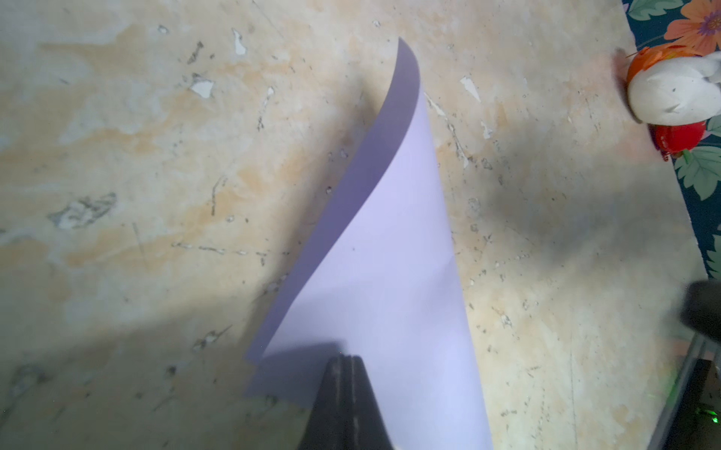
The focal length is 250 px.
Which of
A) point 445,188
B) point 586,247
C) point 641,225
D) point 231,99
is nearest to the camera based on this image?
point 231,99

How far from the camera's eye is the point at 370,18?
136 millimetres

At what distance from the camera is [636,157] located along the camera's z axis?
297 millimetres

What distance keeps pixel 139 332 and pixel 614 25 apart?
0.581m

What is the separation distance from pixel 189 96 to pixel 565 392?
25.4cm

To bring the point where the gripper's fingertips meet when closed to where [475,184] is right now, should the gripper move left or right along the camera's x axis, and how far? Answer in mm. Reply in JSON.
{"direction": "right", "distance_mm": 78}

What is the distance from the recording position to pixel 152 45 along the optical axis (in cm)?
8.8

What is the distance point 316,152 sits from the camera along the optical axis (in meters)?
0.109

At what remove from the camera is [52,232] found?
0.069 m

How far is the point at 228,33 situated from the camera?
100mm

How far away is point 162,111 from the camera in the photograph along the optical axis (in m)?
0.086

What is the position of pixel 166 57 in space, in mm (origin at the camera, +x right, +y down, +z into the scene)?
(-64, -56, 89)

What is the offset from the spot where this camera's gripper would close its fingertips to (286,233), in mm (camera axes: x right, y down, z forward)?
(-24, -48, 2)

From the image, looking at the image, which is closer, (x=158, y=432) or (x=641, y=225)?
(x=158, y=432)

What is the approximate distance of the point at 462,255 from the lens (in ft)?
0.454

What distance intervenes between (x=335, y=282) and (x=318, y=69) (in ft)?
0.298

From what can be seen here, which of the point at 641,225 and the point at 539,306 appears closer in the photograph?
the point at 539,306

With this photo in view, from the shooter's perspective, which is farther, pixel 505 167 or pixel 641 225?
pixel 641 225

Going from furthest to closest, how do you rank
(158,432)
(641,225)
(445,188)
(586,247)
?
(641,225)
(586,247)
(445,188)
(158,432)

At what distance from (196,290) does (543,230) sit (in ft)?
0.707

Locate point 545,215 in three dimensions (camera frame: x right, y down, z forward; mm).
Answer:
(146, -8, 185)

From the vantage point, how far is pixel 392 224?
0.327 feet

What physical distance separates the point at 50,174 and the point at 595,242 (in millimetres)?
330

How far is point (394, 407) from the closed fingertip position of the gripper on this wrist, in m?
0.023

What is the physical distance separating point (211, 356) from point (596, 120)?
377mm

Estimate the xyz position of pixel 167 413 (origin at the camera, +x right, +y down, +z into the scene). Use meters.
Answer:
(-0.053, 0.052, 0.074)

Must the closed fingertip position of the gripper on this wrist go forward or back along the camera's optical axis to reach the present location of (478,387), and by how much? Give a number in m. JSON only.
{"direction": "forward", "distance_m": 0.024}
